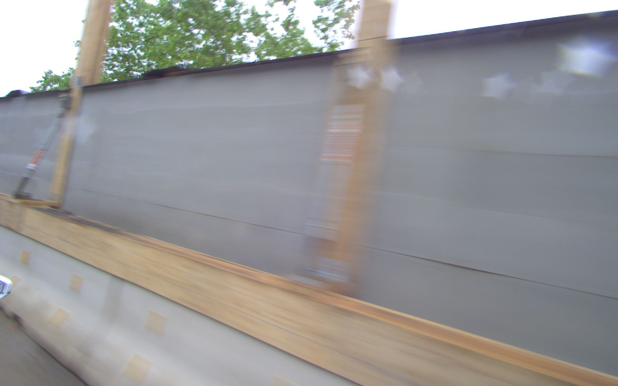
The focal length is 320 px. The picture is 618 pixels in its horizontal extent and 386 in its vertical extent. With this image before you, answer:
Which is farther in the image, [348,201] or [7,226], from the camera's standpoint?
[7,226]

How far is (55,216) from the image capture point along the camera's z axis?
3254mm

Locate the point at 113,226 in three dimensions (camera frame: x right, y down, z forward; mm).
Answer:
(-2107, 256, 3404)

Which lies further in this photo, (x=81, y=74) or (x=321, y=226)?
(x=81, y=74)

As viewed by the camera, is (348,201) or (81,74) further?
(81,74)

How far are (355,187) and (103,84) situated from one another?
3588mm

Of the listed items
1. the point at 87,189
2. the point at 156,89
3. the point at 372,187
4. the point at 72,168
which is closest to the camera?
the point at 372,187

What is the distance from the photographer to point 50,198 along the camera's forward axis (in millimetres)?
4275

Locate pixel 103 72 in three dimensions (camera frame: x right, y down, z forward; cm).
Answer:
(-288, -173, 441)

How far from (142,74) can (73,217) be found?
158 cm

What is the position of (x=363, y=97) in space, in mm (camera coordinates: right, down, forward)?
(346, -658, 2080)

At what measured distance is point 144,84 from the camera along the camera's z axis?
3417 millimetres

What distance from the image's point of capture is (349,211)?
209 centimetres

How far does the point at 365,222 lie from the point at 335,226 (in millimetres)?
204

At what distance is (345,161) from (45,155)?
4473 mm

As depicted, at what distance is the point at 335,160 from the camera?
2124 mm

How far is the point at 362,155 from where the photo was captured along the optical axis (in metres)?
2.10

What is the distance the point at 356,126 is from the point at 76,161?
379 centimetres

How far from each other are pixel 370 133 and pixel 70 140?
4.11 meters

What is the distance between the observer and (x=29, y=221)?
3.57 m

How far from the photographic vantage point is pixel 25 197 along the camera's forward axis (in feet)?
12.6

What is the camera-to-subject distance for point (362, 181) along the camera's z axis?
2.07 meters

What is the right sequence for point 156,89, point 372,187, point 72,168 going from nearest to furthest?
point 372,187, point 156,89, point 72,168
